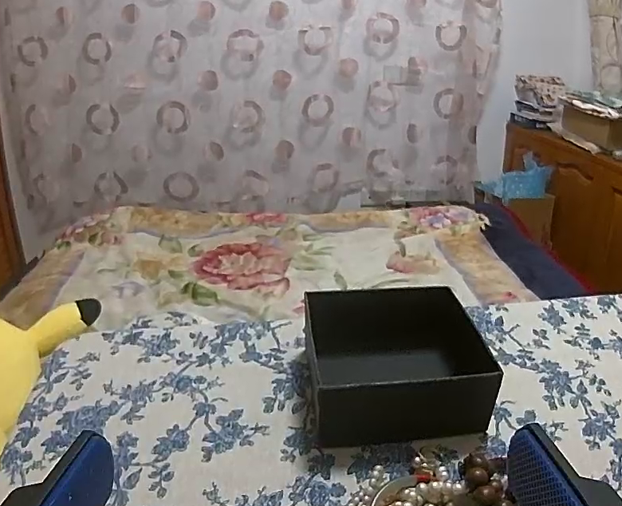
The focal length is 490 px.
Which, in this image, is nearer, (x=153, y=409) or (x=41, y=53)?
(x=153, y=409)

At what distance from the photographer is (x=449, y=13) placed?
2.052 m

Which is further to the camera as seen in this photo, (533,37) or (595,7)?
(533,37)

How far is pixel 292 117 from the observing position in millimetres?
2176

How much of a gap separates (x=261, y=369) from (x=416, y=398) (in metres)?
0.151

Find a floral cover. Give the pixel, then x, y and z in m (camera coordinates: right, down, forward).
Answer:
[264,254], at (-0.128, 0.003, 1.349)

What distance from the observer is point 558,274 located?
3.968ft

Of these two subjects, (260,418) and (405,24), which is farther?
(405,24)

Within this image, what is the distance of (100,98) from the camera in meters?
1.994

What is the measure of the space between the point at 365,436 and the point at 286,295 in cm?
80.4

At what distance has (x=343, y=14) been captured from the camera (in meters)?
2.026

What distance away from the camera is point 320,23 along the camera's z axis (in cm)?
203.4

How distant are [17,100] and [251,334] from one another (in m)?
2.115

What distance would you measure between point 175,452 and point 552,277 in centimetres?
114.8

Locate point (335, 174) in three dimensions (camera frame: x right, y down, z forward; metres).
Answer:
(0.115, -0.373, 2.305)

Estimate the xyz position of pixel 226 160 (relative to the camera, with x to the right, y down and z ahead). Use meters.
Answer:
(-0.387, -0.424, 2.199)

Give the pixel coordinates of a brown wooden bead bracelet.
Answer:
(487,485)

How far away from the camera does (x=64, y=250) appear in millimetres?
1284

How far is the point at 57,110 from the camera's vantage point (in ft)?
6.478
